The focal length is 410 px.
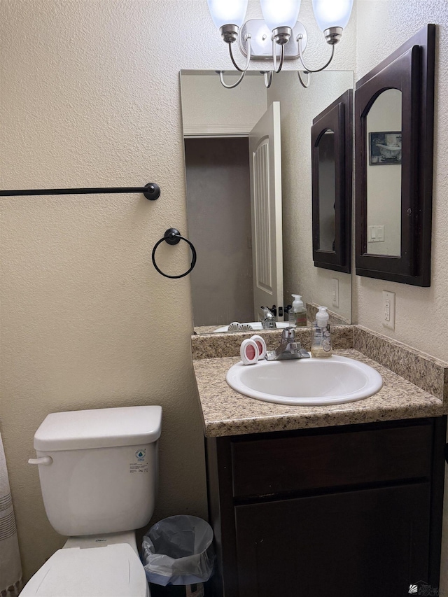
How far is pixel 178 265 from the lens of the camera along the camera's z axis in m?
1.50

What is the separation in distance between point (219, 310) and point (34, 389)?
0.73 metres

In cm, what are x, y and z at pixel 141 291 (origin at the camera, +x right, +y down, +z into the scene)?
(-30, -3, 150)

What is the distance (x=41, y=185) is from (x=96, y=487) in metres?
1.02

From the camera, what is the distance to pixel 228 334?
1.50m

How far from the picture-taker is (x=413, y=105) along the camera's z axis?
110 centimetres

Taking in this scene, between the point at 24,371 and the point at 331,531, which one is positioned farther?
the point at 24,371

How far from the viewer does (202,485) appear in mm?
1621

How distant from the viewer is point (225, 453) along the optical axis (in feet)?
3.25

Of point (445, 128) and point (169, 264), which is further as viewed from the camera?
point (169, 264)

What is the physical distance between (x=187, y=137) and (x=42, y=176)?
1.68ft

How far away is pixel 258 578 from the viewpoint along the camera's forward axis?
1.03 meters

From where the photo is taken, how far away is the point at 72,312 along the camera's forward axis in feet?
4.85

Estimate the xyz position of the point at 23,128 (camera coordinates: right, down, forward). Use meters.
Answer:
(-0.67, -0.57, 1.38)

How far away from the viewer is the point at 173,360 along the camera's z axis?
154 cm

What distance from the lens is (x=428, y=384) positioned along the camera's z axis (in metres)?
1.08

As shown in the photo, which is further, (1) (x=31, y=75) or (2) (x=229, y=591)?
(1) (x=31, y=75)

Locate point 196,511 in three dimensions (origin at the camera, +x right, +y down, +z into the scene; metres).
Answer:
(-0.11, 0.84, 1.62)

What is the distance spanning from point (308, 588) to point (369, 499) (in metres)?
0.28

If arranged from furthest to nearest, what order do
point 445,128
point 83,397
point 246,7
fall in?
point 83,397
point 246,7
point 445,128

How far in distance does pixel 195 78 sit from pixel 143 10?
10.8 inches

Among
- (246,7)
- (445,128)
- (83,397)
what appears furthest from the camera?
(83,397)

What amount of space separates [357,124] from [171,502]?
1.56 m
